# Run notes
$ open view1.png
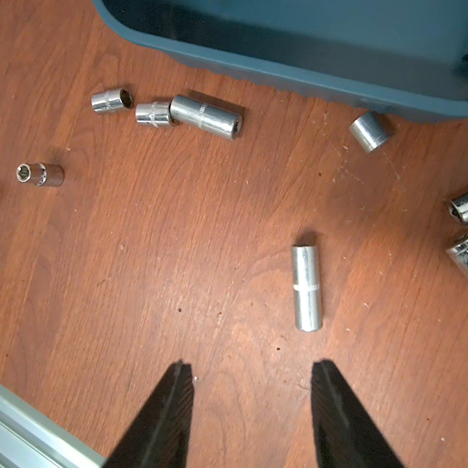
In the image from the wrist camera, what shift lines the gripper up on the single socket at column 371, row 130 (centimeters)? Shift 6.4 cm right and 3.7 cm up.
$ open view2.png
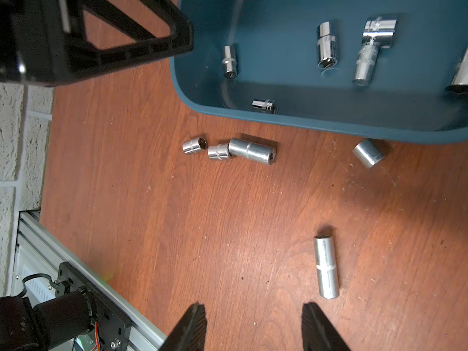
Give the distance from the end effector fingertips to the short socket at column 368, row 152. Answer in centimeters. Estimated at 13.9 cm.
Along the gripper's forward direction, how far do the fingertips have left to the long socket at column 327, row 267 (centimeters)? About 7.7 cm along the axis.
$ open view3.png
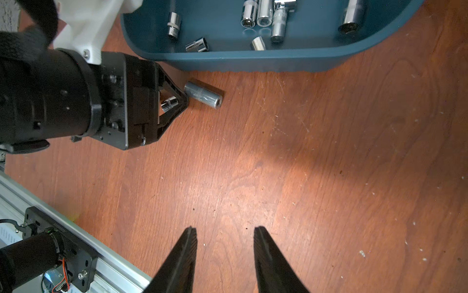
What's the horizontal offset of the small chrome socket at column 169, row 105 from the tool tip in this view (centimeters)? That's 7.9 cm left.
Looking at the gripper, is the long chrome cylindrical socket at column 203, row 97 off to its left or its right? For the long chrome cylindrical socket at column 203, row 97, it's left.
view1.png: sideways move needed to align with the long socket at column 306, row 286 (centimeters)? For the long socket at column 306, row 286: 2.8 cm right.
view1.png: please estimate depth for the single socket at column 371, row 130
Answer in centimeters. Depth: 18.8 cm.
